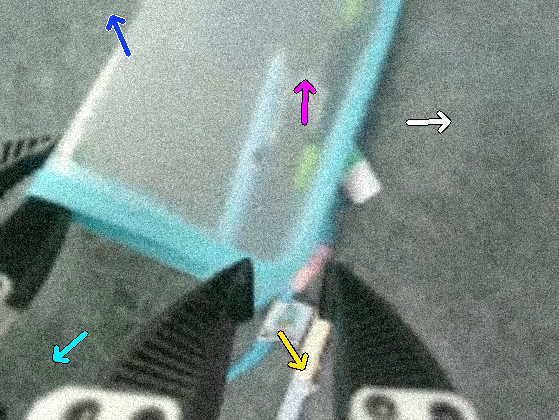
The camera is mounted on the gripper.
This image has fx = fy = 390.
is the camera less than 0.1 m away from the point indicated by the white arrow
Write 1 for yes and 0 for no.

0

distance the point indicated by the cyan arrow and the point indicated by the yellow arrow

approx. 0.15 m

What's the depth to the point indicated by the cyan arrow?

approx. 0.24 m

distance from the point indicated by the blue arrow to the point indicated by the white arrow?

approx. 0.22 m

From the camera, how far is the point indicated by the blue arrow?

approx. 0.24 m

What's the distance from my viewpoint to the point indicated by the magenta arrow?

approx. 0.24 m

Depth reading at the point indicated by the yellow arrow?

approx. 0.24 m

